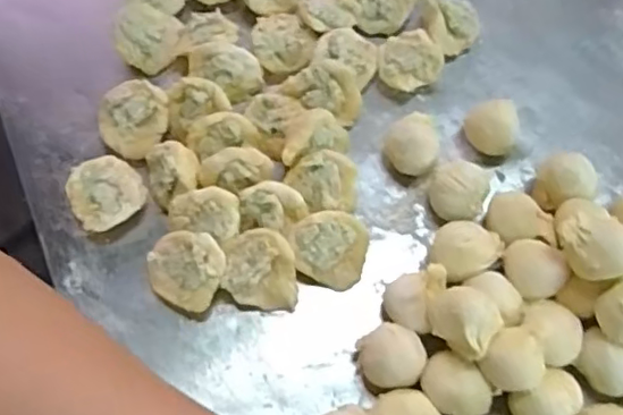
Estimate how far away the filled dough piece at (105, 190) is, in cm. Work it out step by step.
Edge pixels: (70, 211), (141, 175)
Real size ≈ 6.1 cm
Apparent size = √((141 - 70)² + (211 - 175)²) = 80 px
Focal length ≈ 650 px
Distance = focal length × real size / apparent size = 650 × 6.1 / 80 = 49.6 cm
